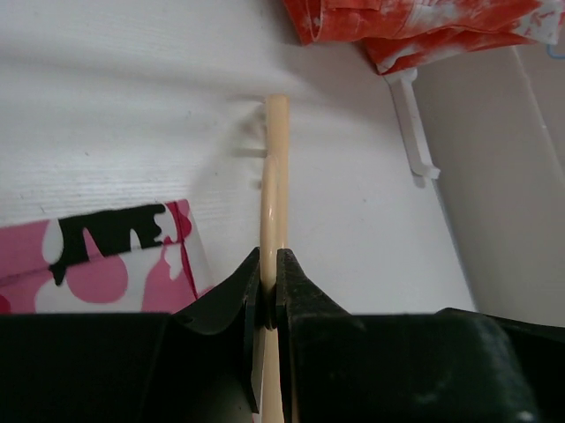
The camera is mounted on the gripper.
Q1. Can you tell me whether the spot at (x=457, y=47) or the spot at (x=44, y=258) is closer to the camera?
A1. the spot at (x=44, y=258)

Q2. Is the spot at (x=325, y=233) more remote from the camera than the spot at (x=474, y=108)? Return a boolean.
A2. false

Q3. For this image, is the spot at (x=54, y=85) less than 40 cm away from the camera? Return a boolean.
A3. true

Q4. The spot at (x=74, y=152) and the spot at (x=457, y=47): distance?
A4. 43.9 cm

